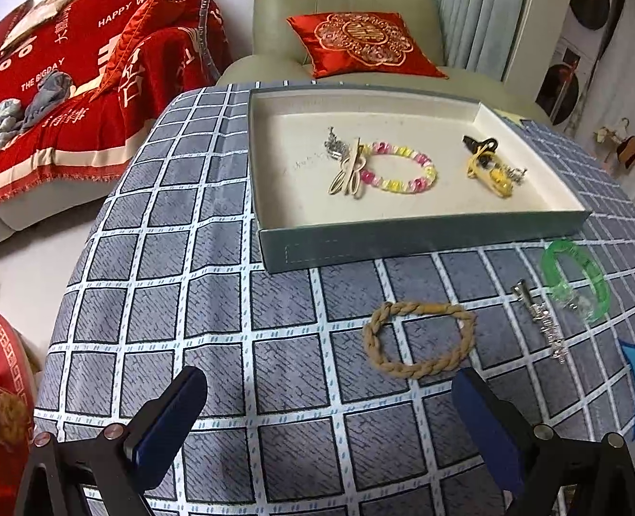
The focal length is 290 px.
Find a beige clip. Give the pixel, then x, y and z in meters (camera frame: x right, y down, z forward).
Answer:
[349, 174], at (0.023, -0.061, 0.209)

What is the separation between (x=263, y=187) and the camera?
20.7 centimetres

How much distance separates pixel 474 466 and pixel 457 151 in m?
0.28

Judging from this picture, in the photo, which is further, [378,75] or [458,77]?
[458,77]

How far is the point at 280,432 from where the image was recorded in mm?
114

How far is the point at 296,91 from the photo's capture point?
27.4 cm

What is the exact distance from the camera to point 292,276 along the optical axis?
0.544 feet

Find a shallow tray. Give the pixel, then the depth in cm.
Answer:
(421, 238), 16.6 cm

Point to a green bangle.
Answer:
(574,279)

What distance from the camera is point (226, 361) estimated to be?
0.439 feet

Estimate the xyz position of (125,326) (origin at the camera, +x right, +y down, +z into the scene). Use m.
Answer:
(-0.112, 0.037, 0.142)

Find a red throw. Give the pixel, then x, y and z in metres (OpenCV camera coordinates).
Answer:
(103, 126), at (-0.624, -0.399, 0.630)

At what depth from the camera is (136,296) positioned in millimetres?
155

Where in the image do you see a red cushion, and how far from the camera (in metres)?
[359,46], 0.699 metres

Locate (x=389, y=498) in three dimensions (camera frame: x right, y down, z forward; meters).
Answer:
(0.031, 0.104, 0.094)

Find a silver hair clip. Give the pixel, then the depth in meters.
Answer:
(542, 320), 0.151 meters

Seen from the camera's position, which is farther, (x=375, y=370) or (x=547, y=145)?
(x=547, y=145)

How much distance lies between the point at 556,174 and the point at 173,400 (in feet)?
1.15

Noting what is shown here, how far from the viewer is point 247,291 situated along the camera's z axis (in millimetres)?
159

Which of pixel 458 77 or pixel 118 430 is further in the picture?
pixel 458 77

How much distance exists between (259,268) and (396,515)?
148mm

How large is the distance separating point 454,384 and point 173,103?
1.435ft

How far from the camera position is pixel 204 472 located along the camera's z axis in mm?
99
